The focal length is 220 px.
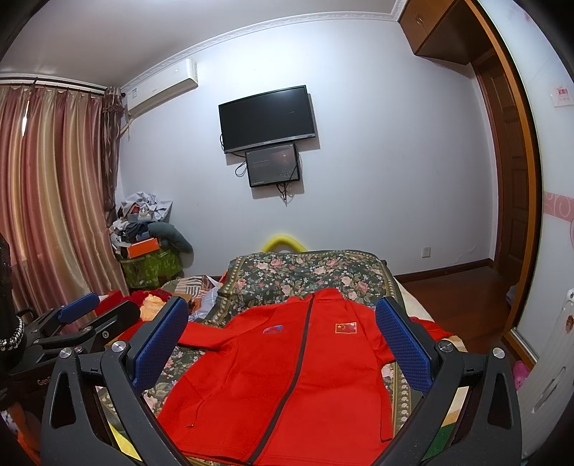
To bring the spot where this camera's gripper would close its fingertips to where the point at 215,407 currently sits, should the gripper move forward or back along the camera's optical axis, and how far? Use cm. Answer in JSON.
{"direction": "forward", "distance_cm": 19.1}

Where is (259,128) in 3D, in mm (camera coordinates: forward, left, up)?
(1511, 156, 809)

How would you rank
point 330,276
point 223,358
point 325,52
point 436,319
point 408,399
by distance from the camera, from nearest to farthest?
point 408,399 < point 223,358 < point 330,276 < point 436,319 < point 325,52

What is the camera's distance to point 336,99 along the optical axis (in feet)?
4.656

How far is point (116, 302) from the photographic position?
1042 mm

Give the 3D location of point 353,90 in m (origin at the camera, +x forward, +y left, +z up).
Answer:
(1.376, -0.568, 1.132)

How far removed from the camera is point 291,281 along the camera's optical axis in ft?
2.953

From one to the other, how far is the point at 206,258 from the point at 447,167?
7.484 ft

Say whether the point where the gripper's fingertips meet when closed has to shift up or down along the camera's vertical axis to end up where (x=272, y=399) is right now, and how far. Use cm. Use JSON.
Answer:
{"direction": "down", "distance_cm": 26.5}

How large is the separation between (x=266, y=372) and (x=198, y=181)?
1679 mm

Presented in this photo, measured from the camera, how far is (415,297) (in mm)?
1429

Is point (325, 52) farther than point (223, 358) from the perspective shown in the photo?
Yes

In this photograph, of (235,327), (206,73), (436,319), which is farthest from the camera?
(206,73)

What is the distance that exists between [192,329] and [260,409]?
443 mm

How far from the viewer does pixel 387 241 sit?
164.1 centimetres

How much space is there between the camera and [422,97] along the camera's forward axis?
1.272 m

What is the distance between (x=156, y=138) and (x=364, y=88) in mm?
1887

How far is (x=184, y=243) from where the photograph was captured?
5.990 ft

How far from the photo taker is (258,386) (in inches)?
15.16

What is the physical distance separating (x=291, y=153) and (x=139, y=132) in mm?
1612

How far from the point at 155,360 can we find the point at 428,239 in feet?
6.526

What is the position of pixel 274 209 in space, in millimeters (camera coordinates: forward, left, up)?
(1723, 51, 214)

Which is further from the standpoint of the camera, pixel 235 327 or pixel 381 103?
pixel 381 103

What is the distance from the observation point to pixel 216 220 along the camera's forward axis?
1825mm

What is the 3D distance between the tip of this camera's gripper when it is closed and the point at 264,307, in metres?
0.641

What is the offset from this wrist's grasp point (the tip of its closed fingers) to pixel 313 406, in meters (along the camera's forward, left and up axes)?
(0.161, -0.055, -0.254)
